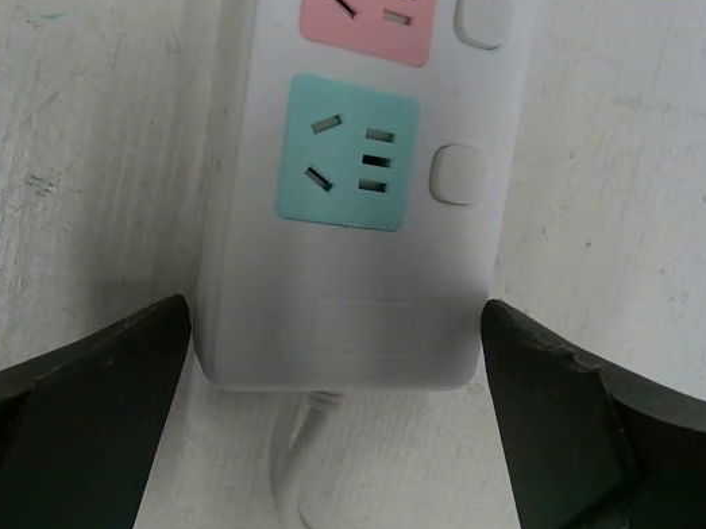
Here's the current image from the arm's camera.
> Give me the depth of the surface at (223, 166). Report lengths in centimeters.
It's 12.6cm away.
> 20cm — is the surface at (145, 223) closer than that to the camera?
yes
> Looking at this photo, what's the depth of the surface at (33, 95), in centimeters?
That's 12.9cm.
> How much farther away does the surface at (230, 327) sit than the surface at (625, 446), in centimeters?
The gap is 5.5cm.
> Given 7.4cm, is the surface at (110, 331) nearer the camera than that?
no
> What's the distance from my viewpoint to the surface at (554, 253), in centimeters?
Its depth is about 19.3cm.
